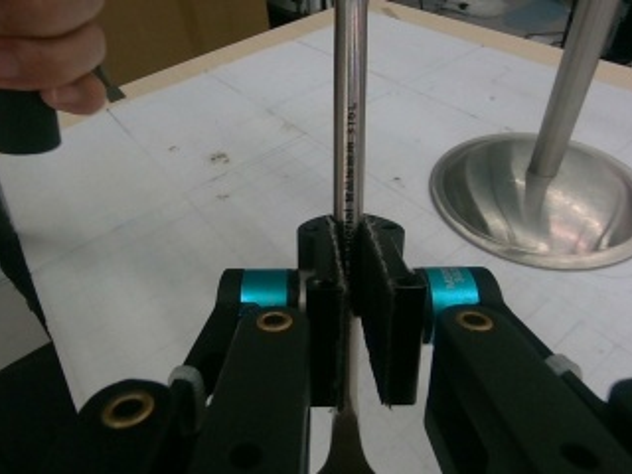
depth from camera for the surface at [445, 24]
about 56.1 cm
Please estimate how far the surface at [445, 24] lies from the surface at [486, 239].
about 39.9 cm
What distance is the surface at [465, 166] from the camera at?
about 33.2 cm
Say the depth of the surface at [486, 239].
about 28.0 cm
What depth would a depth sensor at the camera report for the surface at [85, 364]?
about 24.3 cm
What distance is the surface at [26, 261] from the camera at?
about 30.8 cm
